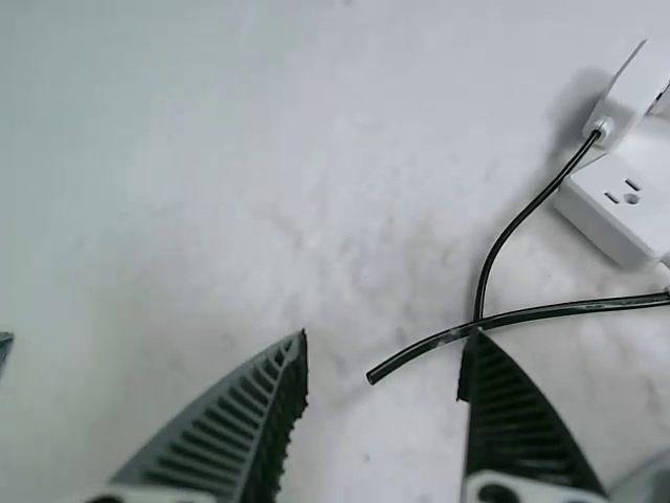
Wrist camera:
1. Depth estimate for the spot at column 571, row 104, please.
0.247 metres
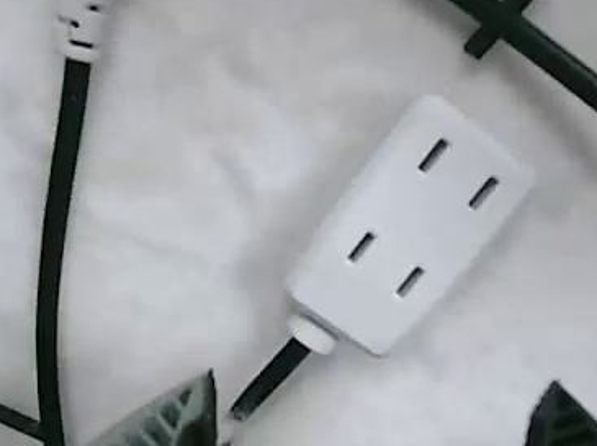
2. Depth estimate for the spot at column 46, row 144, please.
0.161 metres
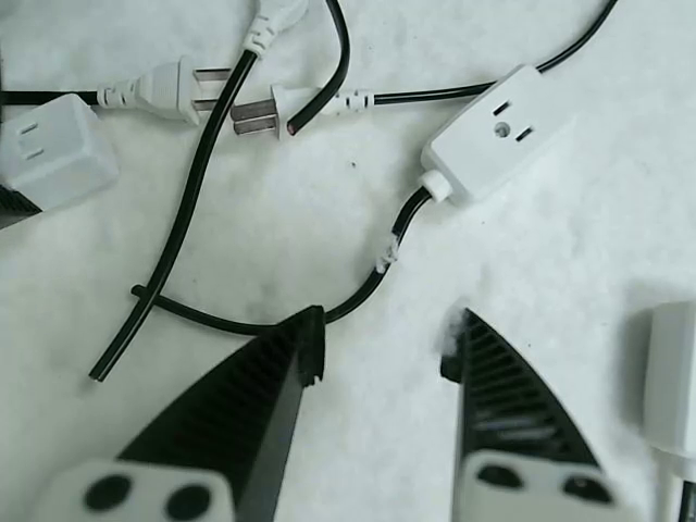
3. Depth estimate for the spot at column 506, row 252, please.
0.183 metres
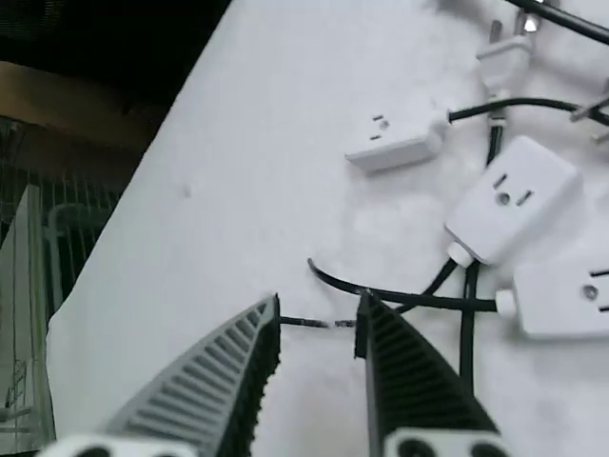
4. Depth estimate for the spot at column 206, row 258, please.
0.359 metres
